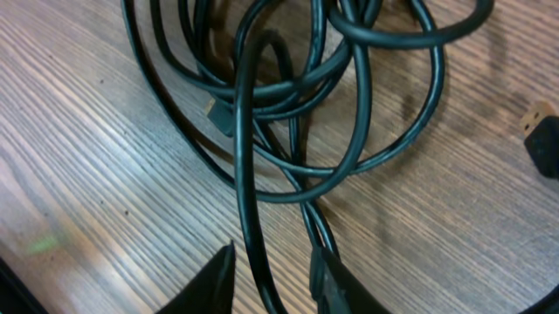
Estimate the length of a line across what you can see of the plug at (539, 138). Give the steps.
Actual span: about 2.9 cm
Edges: (539, 102), (539, 171)
Span in the image = 171 - 102 = 69 px
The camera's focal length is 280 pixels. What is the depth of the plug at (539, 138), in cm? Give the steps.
Depth = focal length * actual span / span in the image = 280 * 2.9 / 69 = 11.8 cm
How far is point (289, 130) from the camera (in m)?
0.156
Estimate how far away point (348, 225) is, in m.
0.155
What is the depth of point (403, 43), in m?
0.095
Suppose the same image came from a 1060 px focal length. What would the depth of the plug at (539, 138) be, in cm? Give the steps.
Depth = focal length * actual span / span in the image = 1060 * 2.9 / 69 = 44.6 cm
